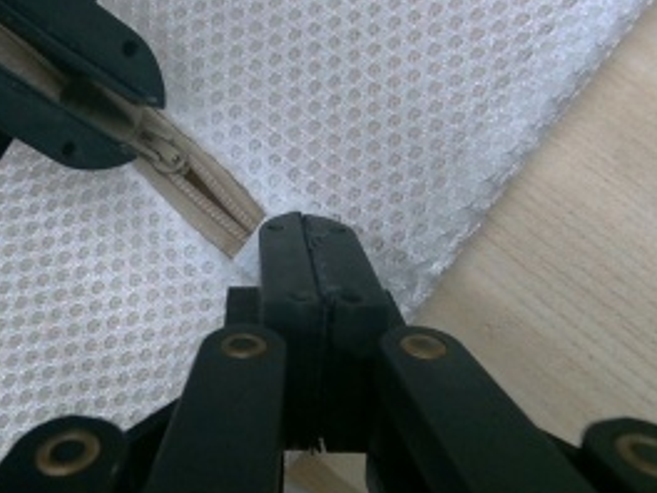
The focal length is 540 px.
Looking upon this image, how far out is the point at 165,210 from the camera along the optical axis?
0.367 ft

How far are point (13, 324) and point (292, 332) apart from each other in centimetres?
7.5

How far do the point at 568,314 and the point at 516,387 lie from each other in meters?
0.017

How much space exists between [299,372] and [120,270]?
5.7cm

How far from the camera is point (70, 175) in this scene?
0.370 feet

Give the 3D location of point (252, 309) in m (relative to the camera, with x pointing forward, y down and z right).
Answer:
(0.080, 0.009, -0.011)

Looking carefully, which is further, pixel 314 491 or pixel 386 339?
pixel 314 491

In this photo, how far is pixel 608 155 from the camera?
0.111m

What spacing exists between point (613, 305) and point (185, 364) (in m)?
0.081

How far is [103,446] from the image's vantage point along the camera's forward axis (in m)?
0.052

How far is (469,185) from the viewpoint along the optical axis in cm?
10.9

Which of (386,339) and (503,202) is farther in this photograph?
(503,202)

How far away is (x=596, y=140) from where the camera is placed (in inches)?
4.39

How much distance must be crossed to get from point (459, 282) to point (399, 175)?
24 millimetres

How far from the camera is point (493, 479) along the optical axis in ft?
0.165

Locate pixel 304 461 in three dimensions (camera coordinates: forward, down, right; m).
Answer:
(0.109, 0.043, -0.005)

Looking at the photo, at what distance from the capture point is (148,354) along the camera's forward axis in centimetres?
10.4

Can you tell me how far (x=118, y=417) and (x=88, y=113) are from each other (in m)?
0.058

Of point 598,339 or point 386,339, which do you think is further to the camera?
point 598,339

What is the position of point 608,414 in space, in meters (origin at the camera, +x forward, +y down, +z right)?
(0.109, 0.031, 0.051)

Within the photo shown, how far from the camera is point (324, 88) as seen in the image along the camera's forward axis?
112 millimetres
